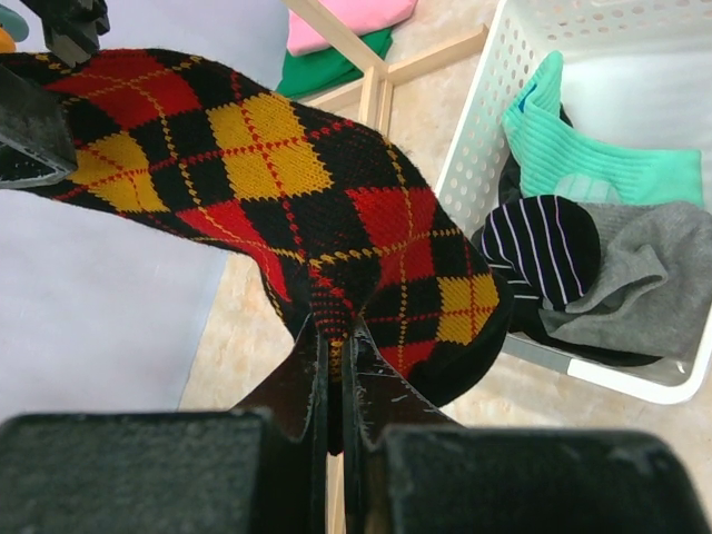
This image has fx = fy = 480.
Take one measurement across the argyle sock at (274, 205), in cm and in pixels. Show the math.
Physical size ~ 18.3 cm
Endpoints: (34, 54), (499, 347)
Size in the image = sqrt((499 - 34)**2 + (347 - 54)**2) = 550 px
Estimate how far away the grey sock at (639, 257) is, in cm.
31.8
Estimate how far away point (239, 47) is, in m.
0.738
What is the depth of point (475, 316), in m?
0.174
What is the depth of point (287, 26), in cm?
78.3
